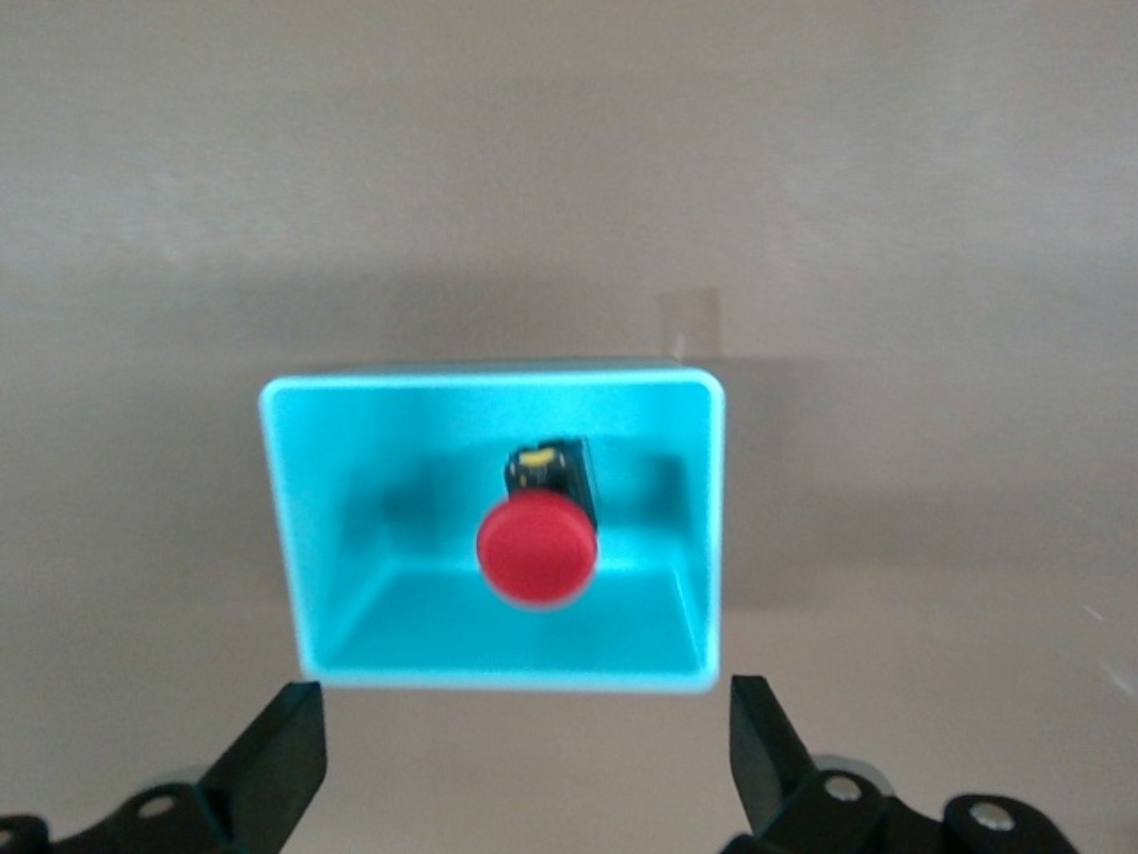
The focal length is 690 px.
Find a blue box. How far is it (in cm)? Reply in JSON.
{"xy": [384, 461], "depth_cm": 28.9}
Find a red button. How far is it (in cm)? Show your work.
Position in the image: (536, 538)
Edges: (477, 547), (596, 547)
Apparent size = 596 - 477 = 119 px
Physical size: about 3.7 cm
Distance from the camera = focal length * physical size / apparent size = 690 * 3.7 / 119 = 21.5 cm
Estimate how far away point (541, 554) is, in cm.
21.2
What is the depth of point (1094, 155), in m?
0.243
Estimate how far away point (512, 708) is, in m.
0.321
